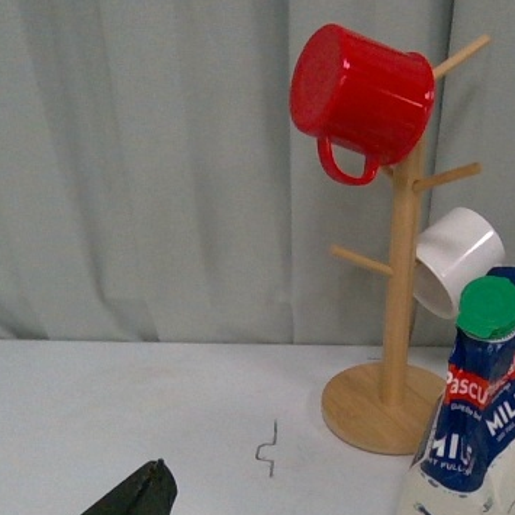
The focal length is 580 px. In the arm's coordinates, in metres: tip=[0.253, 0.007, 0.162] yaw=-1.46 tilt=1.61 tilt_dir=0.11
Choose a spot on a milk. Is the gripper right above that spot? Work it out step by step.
Milk: at (472, 431)
Where the gripper would land: below the picture
Error right in the picture ≈ 0.061 m
Error up in the picture ≈ 0.163 m
Picture right, in the arm's axes = (cos(yaw), sin(yaw)) = (cos(-1.46), sin(-1.46)) = (0.111, -0.994)
Picture up, in the arm's axes = (-sin(yaw), cos(yaw)) = (0.994, 0.111)
Move = error right * picture right + error up * picture up = 0.061 * (0.111, -0.994) + 0.163 * (0.994, 0.111) = (0.169, -0.043) m
New position = tip + move = (0.253, 0.007) + (0.169, -0.043) = (0.422, -0.036) m
Length of the move = sqrt(0.169^2 + (-0.043)^2) = 0.174 m
Lined up (within 0.02 m)? 0.174 >= 0.02, so no
